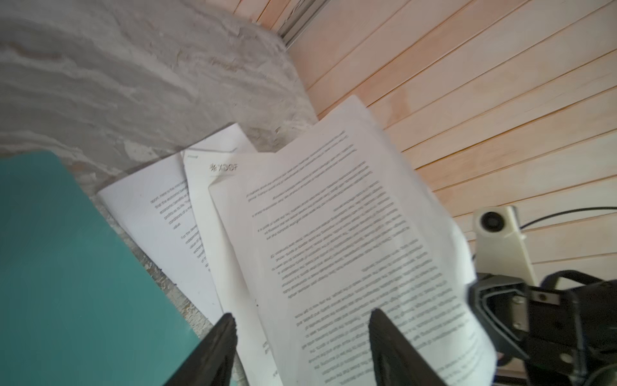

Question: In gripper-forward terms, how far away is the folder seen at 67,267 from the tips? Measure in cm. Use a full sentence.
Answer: The gripper's remaining advance to be level with the folder seen at 67,267 is 6.5 centimeters.

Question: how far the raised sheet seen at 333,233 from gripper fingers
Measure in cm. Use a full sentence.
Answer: The Euclidean distance from the gripper fingertips to the raised sheet seen at 333,233 is 13.1 centimeters.

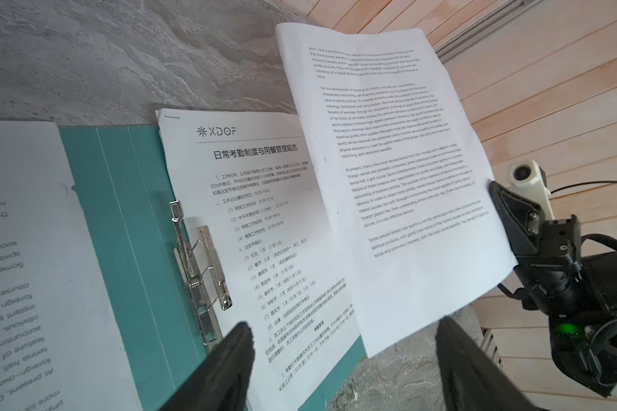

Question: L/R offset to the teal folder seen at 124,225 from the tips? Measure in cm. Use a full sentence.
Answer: Relative to the jaws, the side-to-side position of the teal folder seen at 124,225 is 17.0 centimeters left.

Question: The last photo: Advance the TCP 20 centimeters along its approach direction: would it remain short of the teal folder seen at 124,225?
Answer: no

